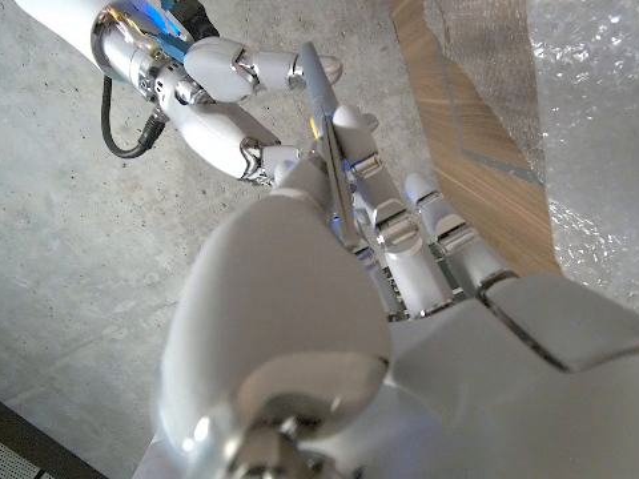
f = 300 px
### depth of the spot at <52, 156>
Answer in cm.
79.8 centimetres

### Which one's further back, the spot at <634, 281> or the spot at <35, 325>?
the spot at <35, 325>

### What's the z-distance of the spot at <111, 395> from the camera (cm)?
106.9 centimetres

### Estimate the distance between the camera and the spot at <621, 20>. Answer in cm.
15.0 centimetres

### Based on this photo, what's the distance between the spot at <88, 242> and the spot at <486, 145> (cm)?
99.6 centimetres

